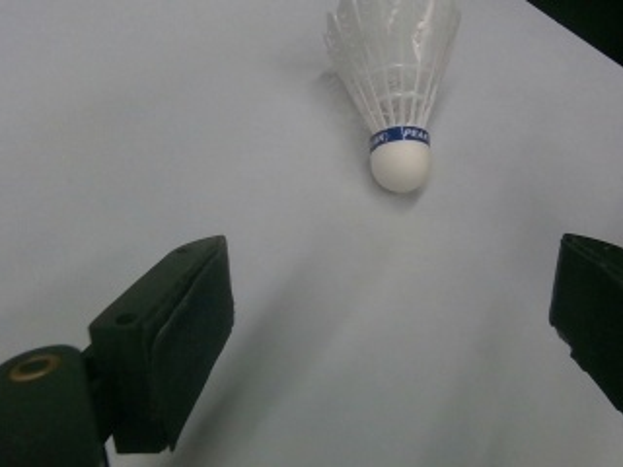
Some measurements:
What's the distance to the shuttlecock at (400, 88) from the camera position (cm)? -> 17.3 centimetres.
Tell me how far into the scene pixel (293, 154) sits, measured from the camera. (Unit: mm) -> 185 millimetres.
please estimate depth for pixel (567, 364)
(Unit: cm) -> 16.2 centimetres.
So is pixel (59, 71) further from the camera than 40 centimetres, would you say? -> No.
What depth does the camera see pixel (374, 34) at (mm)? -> 172 millimetres.
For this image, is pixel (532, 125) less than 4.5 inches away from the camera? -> No.
